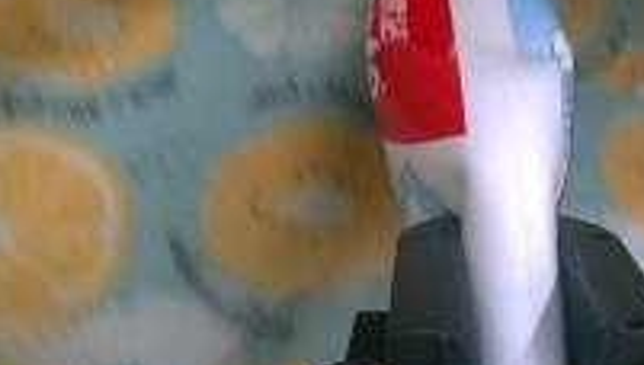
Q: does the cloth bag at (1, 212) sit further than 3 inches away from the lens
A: Yes.
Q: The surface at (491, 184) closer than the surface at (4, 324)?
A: Yes.
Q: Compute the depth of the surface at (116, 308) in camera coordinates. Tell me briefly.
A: I'd estimate 5.6 inches.
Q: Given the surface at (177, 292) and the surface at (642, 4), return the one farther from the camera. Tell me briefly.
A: Probably the surface at (642, 4).
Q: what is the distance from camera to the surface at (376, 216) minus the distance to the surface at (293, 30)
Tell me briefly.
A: Just about -1.1 inches.
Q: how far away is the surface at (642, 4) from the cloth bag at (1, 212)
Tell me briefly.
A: roughly 6.7 inches
